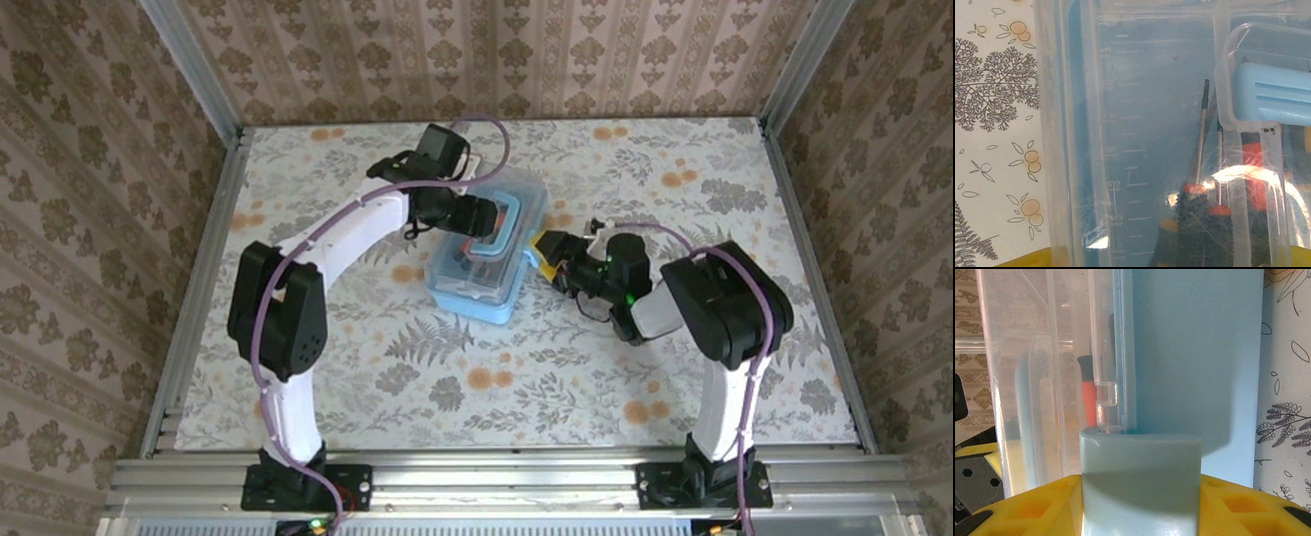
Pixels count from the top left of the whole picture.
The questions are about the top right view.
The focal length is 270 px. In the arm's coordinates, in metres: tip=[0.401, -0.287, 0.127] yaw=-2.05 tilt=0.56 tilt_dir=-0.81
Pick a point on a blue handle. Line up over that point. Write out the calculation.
Blue handle: at (1304, 95)
Spot straight below the gripper: (1147, 222)
Error right in the picture ≈ 0.048 m
Error up in the picture ≈ 0.059 m
Picture right, in the arm's axes = (cos(yaw), sin(yaw)) = (cos(-2.05), sin(-2.05)) = (-0.461, -0.887)
Picture up, in the arm's axes = (-sin(yaw), cos(yaw)) = (0.887, -0.461)
Move = error right · picture right + error up · picture up = 0.048 · (-0.461, -0.887) + 0.059 · (0.887, -0.461) = (0.030, -0.070) m
Target = tip + move = (0.401, -0.287) + (0.030, -0.070) = (0.431, -0.357) m
Distance to move = √(0.030² + (-0.070)²) = 0.076 m
Lined up before the move (within 0.02 m)? 0.076 ≥ 0.02, so no
